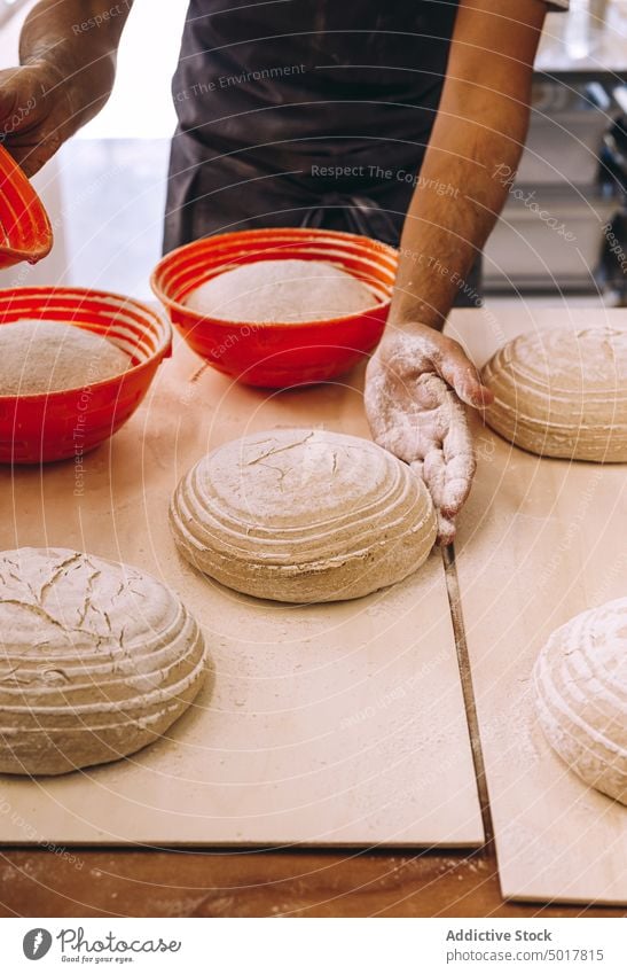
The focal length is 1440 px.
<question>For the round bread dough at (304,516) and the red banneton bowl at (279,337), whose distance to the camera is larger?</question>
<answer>The red banneton bowl, I'd say.</answer>
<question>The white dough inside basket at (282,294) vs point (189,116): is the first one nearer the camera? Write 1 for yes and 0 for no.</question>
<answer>1</answer>
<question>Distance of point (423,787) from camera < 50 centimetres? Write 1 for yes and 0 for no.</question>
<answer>0</answer>
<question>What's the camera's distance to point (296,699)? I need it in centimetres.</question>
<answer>Maybe 107.6 centimetres.</answer>
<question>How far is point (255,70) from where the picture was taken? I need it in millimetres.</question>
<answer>1553 millimetres, roughly.</answer>
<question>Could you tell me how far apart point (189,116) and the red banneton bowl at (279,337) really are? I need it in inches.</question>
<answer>The distance is about 16.0 inches.</answer>
